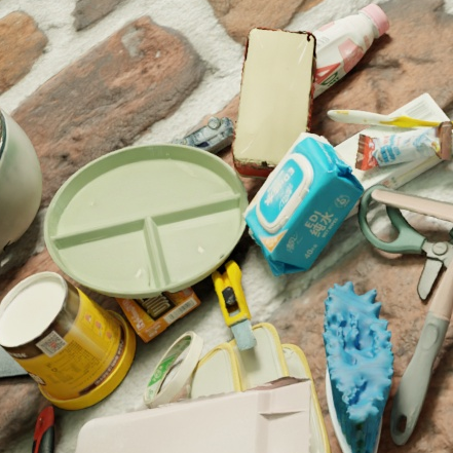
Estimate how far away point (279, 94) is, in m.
1.037
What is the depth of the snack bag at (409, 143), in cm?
99.3
